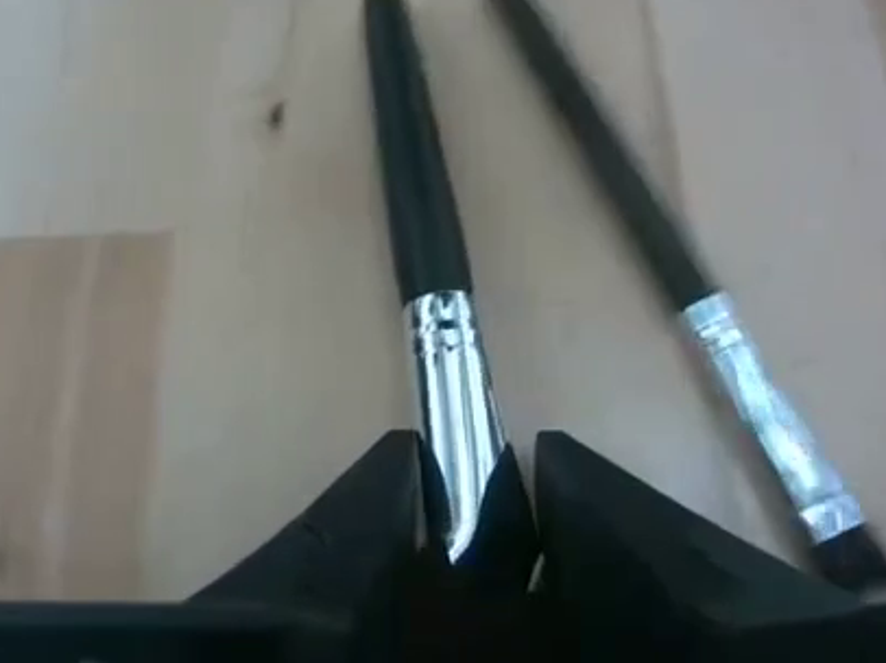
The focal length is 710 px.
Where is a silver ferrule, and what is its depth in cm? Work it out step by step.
Position in the image: (830, 511)
Endpoints: (704, 299), (842, 532)
Apparent span = √((842 - 704)² + (532 - 299)²) = 271 px
Actual span ≈ 4.1 cm
Distance = focal length × actual span / apparent span = 710 × 4.1 / 271 = 10.7 cm
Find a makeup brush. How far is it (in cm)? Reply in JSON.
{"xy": [849, 557], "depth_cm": 10.5}
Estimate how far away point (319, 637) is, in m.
0.043
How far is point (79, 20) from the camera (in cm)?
15.1
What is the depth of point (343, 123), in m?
0.139
